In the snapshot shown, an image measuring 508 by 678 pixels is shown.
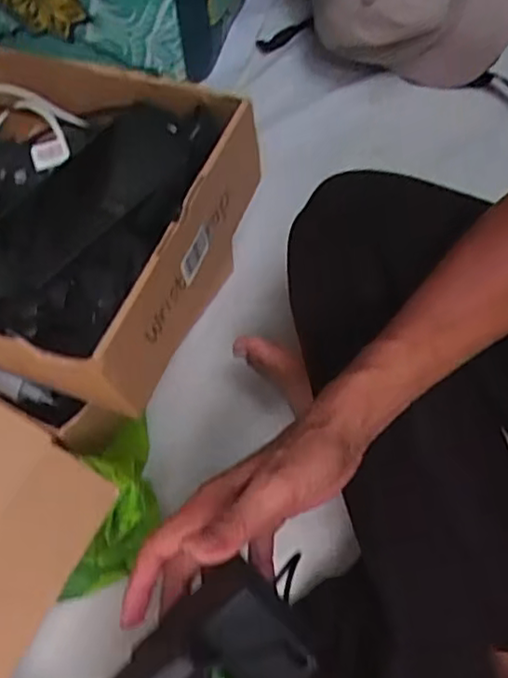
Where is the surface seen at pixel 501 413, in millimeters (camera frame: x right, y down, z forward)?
(197, 59, 518)

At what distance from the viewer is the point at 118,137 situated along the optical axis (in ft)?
1.81

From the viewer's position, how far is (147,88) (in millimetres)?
553

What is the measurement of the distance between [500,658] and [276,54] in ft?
2.49

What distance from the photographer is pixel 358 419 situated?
37.9 cm

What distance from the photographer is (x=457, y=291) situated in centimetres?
40.4

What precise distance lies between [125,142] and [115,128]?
17 mm

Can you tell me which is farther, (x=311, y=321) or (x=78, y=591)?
(x=311, y=321)

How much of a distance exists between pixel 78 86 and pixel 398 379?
39.1 centimetres

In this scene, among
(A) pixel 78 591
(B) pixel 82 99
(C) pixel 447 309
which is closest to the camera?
(C) pixel 447 309

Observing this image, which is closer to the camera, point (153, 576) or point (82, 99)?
point (153, 576)

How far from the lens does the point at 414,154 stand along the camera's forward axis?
0.81 metres

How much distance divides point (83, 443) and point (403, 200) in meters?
0.33

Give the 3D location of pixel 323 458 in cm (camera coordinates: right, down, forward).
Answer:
(3.7, 6.4, 35.0)

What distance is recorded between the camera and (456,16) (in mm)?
779

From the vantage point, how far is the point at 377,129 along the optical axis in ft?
2.67

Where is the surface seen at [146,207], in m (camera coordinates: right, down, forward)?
(-0.084, -0.103, 0.505)

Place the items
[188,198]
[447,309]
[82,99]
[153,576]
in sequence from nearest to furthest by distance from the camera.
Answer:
[153,576]
[447,309]
[188,198]
[82,99]

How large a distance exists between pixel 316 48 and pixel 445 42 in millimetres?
162

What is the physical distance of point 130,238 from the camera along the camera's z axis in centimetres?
50.9

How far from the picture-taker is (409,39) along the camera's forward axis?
30.72 inches

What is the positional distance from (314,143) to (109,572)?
1.816 ft

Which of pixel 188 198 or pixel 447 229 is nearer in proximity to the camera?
pixel 188 198
